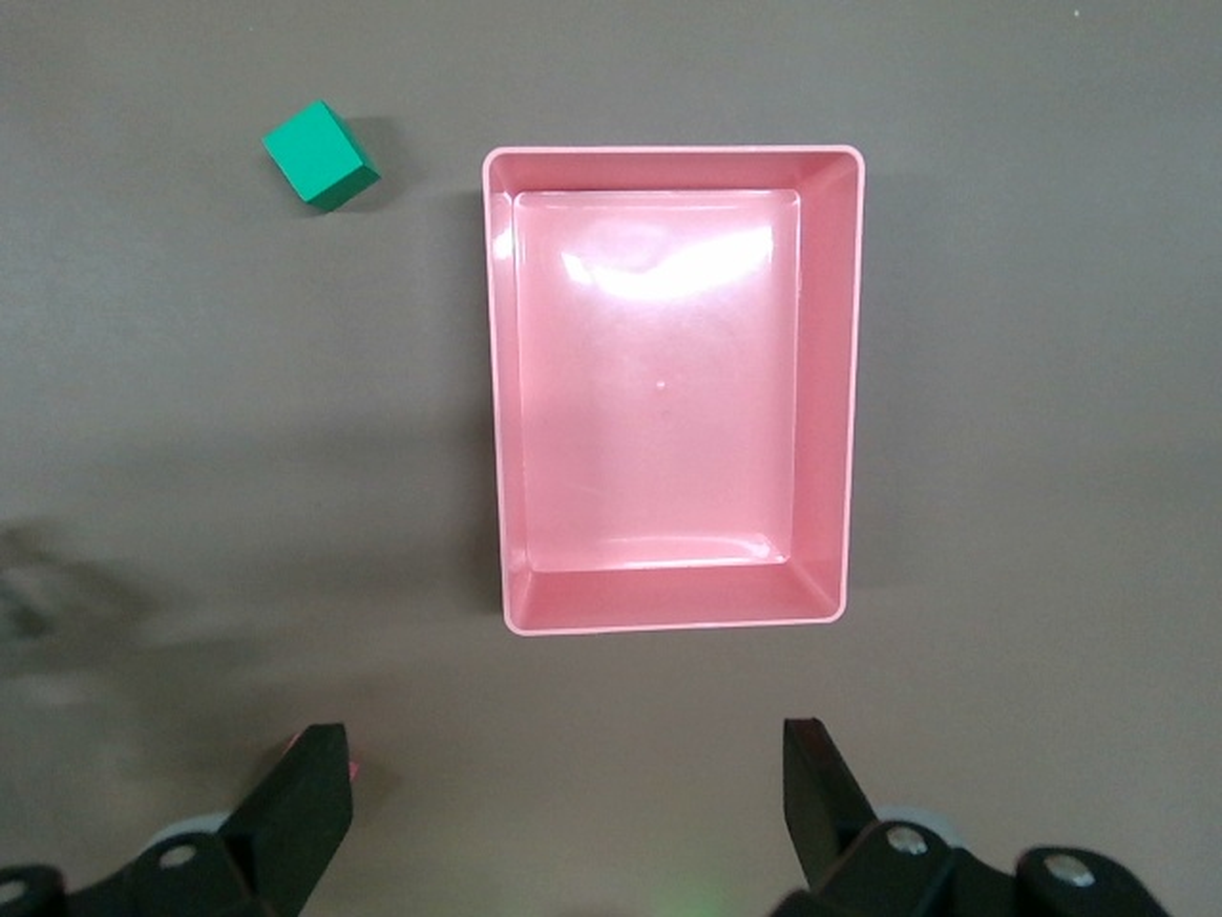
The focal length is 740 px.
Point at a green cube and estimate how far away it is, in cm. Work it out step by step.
Position in the image: (316, 151)
Edge pixels: (288, 181), (352, 136)
Size in the image = √((352 - 288)² + (181 - 136)²) = 78 px
True size ≈ 5.3 cm
Depth = focal length × true size / size in the image = 740 × 5.3 / 78 = 50.3 cm
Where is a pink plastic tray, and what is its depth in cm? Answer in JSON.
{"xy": [673, 285], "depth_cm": 56.5}
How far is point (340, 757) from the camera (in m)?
0.144
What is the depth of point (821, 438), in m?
0.539
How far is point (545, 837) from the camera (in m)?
0.659
